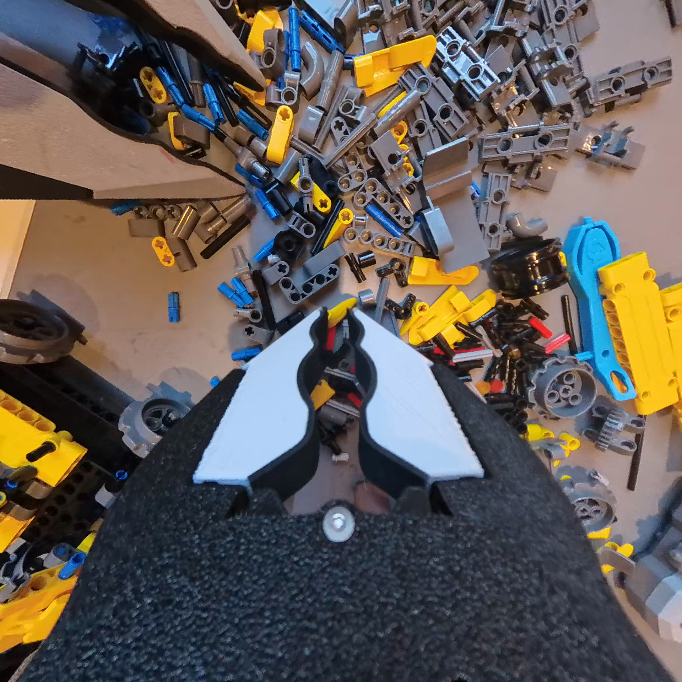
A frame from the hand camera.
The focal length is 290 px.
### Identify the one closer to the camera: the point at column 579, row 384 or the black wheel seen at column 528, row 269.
The closer one is the black wheel seen at column 528, row 269.

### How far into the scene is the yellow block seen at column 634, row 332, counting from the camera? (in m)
0.153 m from the camera.

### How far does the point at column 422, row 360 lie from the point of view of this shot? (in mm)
About 100 mm.

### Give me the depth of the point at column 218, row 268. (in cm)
15.5 cm or so.

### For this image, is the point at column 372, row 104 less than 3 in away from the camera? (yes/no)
no

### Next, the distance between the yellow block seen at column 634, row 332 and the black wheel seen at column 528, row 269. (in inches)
About 3.0 in.

